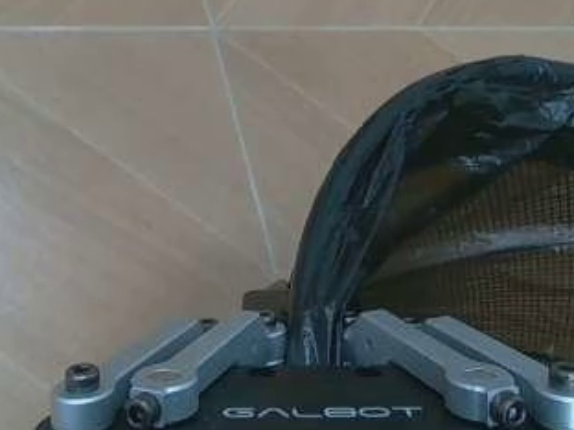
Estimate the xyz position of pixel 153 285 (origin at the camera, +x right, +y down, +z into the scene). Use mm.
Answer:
(-85, 44, 464)

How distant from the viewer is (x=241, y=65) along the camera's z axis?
557mm

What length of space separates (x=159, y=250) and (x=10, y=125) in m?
0.128

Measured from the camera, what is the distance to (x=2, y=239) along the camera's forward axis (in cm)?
43.7

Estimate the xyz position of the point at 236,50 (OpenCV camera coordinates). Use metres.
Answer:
(-0.040, -0.130, 0.559)

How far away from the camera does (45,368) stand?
42.0cm

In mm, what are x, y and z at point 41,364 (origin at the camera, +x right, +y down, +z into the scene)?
(-141, 85, 420)

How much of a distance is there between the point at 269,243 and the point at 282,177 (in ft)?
0.177

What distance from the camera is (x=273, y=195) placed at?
522mm

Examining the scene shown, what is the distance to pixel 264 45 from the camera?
0.572 meters

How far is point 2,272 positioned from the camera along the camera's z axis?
1.413ft

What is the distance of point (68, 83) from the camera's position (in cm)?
49.3

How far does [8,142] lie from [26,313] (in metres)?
0.113

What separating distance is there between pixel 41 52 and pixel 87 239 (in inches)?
5.58

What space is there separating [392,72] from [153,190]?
0.243 m

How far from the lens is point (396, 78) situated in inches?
24.12

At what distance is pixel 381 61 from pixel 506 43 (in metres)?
0.151

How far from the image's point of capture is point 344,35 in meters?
0.608
